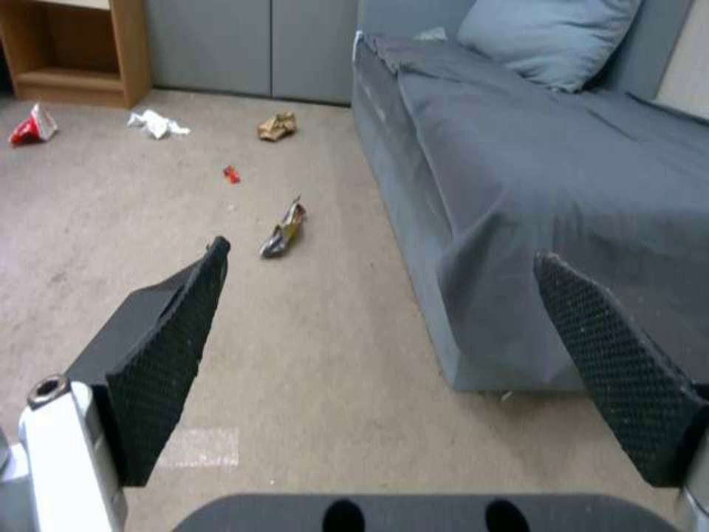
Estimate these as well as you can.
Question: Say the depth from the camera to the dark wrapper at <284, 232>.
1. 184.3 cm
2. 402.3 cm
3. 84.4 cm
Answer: 3. 84.4 cm

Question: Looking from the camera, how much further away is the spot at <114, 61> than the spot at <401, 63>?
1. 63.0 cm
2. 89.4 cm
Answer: 1. 63.0 cm

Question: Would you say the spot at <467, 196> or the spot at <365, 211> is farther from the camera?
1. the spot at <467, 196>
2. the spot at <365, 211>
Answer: 2. the spot at <365, 211>

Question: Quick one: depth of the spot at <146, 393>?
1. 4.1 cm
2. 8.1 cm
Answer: 2. 8.1 cm

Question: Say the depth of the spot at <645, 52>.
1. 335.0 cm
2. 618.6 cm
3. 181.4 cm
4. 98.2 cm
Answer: 4. 98.2 cm

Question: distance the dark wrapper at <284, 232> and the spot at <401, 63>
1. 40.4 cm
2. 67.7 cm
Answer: 1. 40.4 cm

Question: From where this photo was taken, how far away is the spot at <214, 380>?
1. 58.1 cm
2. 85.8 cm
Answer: 1. 58.1 cm

